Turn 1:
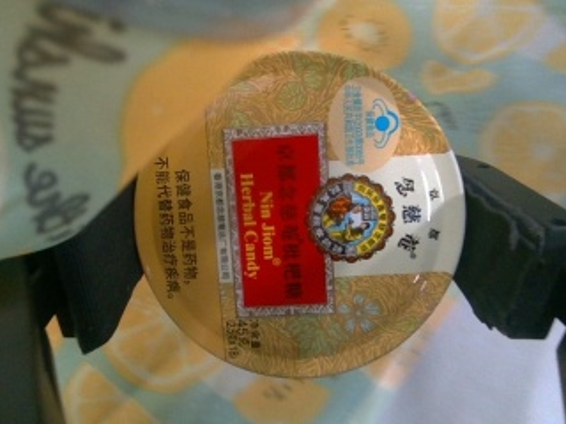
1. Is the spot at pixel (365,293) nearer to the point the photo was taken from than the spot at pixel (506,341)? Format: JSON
{"result": true}
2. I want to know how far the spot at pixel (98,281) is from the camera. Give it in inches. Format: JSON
{"result_in": 2.6}
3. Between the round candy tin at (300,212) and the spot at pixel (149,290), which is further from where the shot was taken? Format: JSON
{"result": "spot at pixel (149,290)"}
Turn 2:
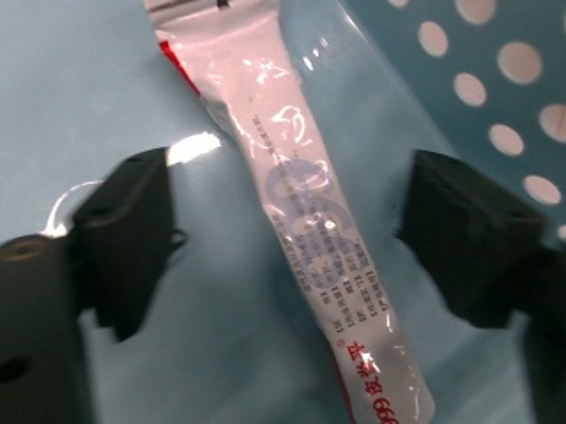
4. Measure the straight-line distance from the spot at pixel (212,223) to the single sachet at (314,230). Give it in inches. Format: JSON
{"result_in": 1.2}
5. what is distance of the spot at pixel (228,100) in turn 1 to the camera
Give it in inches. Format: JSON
{"result_in": 2.7}
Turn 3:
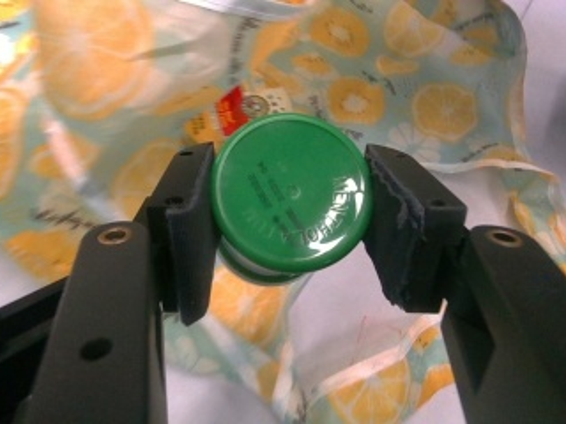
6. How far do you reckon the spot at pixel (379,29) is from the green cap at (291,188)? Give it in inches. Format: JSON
{"result_in": 10.6}
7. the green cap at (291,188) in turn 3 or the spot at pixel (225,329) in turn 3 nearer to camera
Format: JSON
{"result": "green cap at (291,188) in turn 3"}
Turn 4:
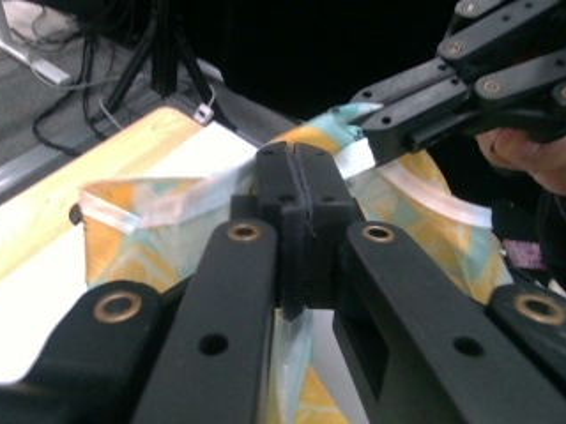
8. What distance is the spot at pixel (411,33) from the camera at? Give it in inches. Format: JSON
{"result_in": 46.6}
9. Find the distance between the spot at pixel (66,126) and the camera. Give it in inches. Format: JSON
{"result_in": 55.0}
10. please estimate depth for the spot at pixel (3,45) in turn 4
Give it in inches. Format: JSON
{"result_in": 59.9}
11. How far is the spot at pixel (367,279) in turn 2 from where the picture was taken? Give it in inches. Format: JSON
{"result_in": 3.6}
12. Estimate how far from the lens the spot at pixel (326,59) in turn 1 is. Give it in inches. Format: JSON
{"result_in": 2.8}
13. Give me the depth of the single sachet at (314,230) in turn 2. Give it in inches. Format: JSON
{"result_in": 3.6}
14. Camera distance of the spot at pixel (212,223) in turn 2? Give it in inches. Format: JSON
{"result_in": 4.2}
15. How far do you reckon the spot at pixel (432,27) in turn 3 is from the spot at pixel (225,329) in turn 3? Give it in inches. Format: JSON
{"result_in": 10.4}
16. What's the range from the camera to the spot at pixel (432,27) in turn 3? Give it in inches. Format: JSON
{"result_in": 11.5}
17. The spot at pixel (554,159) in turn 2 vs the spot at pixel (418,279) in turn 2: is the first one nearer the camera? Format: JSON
{"result": true}
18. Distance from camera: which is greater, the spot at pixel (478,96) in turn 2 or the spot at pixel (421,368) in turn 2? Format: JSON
{"result": "spot at pixel (421,368) in turn 2"}
